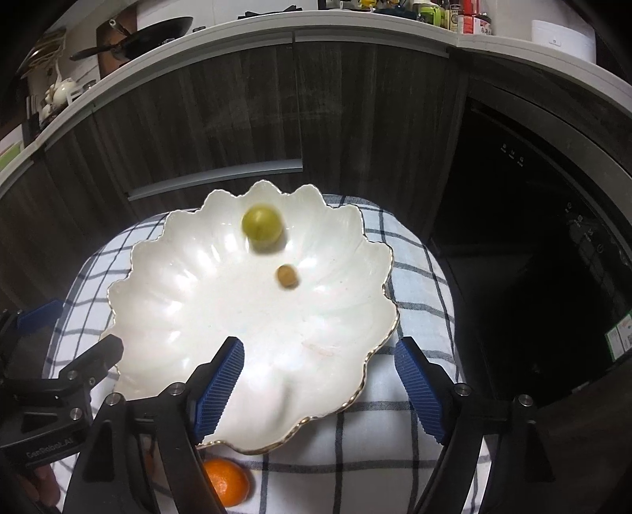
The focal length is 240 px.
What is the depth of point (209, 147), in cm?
52.3
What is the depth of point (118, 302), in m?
0.19
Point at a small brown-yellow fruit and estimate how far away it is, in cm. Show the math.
Pixel: (286, 273)
Edge pixels: (283, 265), (290, 287)
Apparent size = sqrt((290 - 283)^2 + (287 - 265)^2) = 23 px
Real size: about 2.5 cm
Distance from the camera = focal length * real size / apparent size = 240 * 2.5 / 23 = 26.1 cm
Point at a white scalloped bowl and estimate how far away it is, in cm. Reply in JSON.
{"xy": [196, 286], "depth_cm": 26.7}
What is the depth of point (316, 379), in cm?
18.5
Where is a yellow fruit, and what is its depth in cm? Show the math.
Pixel: (262, 225)
Edge pixels: (259, 242), (265, 205)
Apparent size = sqrt((265 - 259)^2 + (242 - 205)^2) = 37 px
Real size: about 4.2 cm
Distance from the camera = focal length * real size / apparent size = 240 * 4.2 / 37 = 27.2 cm
